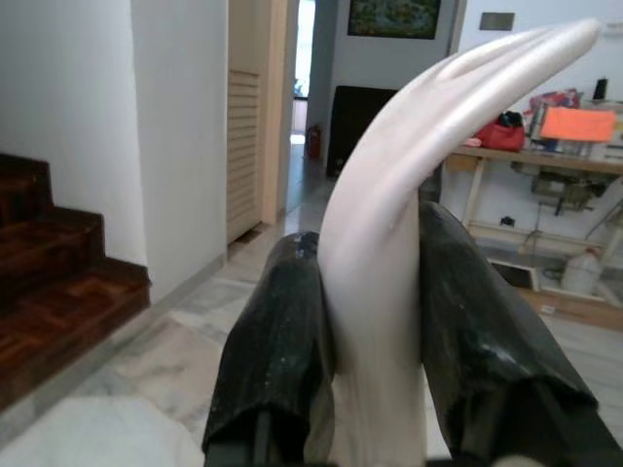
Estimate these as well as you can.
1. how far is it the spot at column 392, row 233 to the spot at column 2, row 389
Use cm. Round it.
116 cm.
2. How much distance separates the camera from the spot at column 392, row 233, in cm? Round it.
6 cm.
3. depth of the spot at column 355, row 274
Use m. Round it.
0.07 m.
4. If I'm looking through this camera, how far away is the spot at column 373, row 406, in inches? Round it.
3 in.
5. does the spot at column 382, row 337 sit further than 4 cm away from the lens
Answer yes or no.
Yes.
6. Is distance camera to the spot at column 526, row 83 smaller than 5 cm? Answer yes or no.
No.
